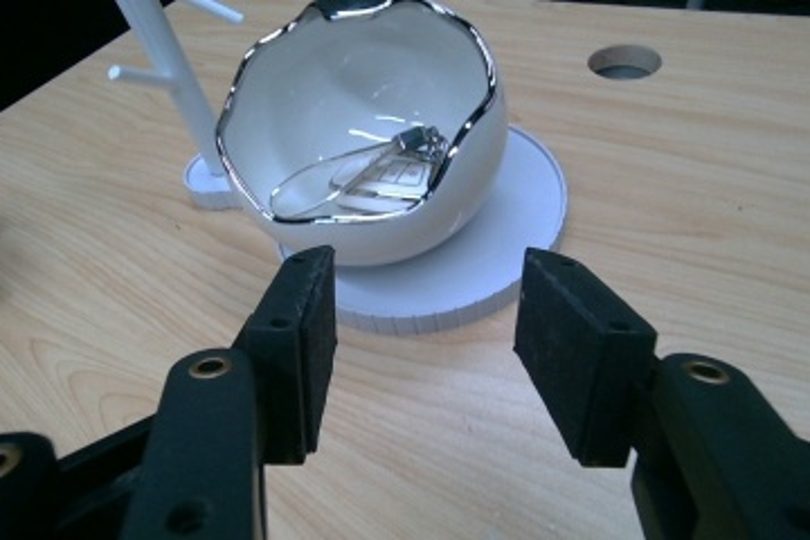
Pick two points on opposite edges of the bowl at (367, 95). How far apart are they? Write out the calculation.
True size: about 13.4 cm
Edge pixels: (217, 132), (507, 132)
Size in the image = 507 - 217 = 290 px
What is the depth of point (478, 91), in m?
0.219
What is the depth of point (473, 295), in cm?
23.3
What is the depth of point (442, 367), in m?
0.228
